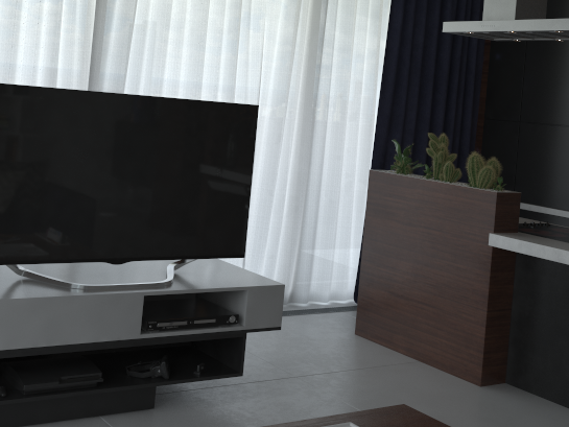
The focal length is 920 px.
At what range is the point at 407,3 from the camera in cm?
626

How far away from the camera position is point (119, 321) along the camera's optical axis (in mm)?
3814

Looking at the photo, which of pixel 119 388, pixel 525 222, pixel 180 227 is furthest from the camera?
pixel 525 222

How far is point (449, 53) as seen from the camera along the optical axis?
646 cm

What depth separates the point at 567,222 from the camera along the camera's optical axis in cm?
608

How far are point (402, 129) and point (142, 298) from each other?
299 cm

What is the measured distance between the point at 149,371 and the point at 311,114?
2.39 meters

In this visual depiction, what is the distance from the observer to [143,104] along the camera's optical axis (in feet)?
12.9

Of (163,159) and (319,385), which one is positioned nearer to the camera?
(163,159)

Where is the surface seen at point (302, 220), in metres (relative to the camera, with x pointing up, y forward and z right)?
(-0.04, 6.12, 0.12)

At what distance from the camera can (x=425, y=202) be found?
5008 millimetres

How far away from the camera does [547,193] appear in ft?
20.4

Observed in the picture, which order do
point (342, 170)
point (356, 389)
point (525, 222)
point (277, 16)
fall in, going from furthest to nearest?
point (342, 170) > point (277, 16) > point (525, 222) > point (356, 389)

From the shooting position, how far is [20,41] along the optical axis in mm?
4996

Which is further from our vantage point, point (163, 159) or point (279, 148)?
point (279, 148)

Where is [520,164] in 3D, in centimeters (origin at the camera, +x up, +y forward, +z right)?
(34, 642, 166)

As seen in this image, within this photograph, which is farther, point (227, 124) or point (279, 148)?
point (279, 148)

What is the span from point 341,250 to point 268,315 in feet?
7.16

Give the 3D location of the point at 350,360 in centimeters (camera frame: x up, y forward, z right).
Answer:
(-76, 497, 35)

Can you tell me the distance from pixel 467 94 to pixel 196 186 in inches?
125

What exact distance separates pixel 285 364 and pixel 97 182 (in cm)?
150

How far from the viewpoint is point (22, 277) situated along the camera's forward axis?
13.0 feet

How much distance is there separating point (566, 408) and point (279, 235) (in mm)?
2214
